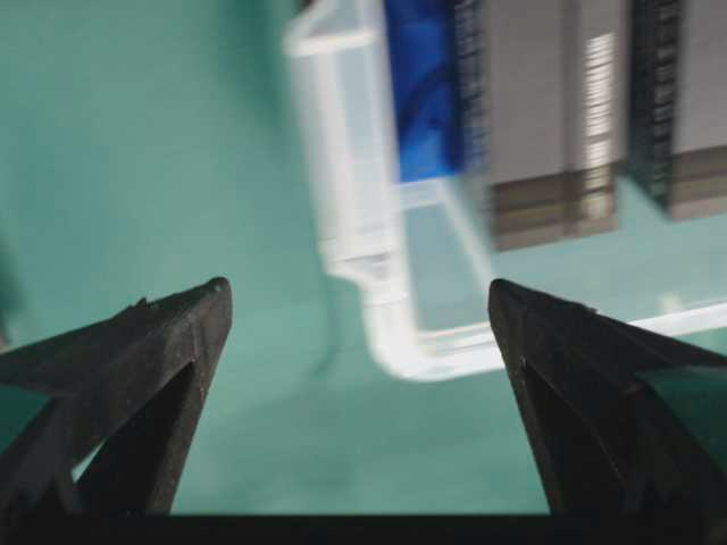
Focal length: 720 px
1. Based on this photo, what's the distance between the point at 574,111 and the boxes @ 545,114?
0.4 in.
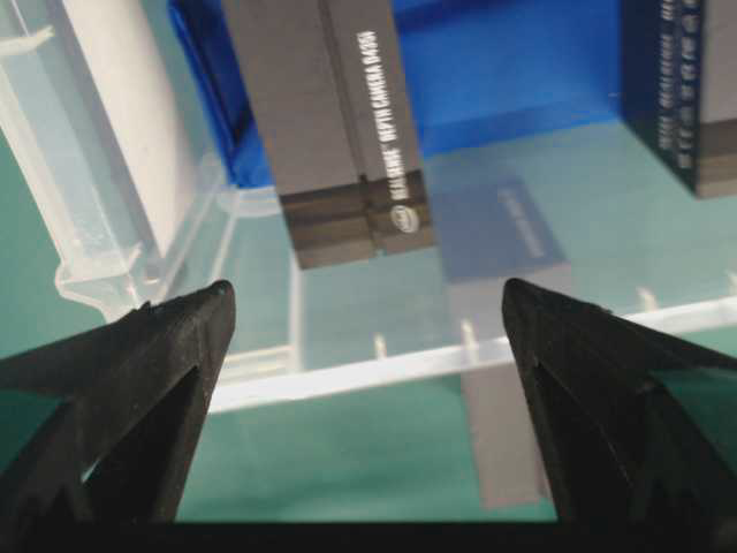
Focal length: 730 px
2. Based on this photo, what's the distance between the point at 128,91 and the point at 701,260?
8.1 in.
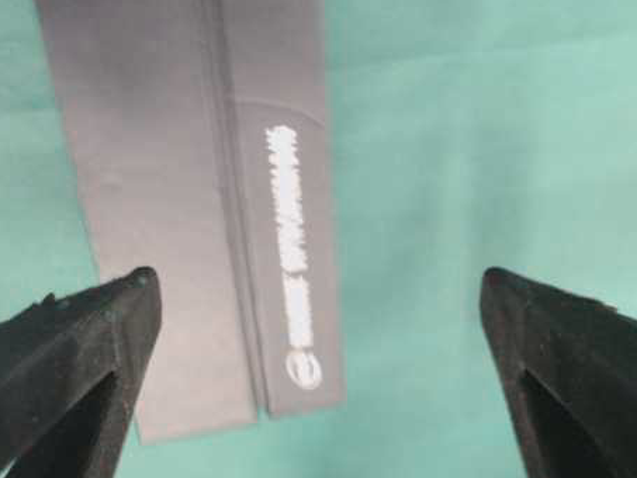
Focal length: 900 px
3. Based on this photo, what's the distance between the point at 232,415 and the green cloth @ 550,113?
6.0 in.
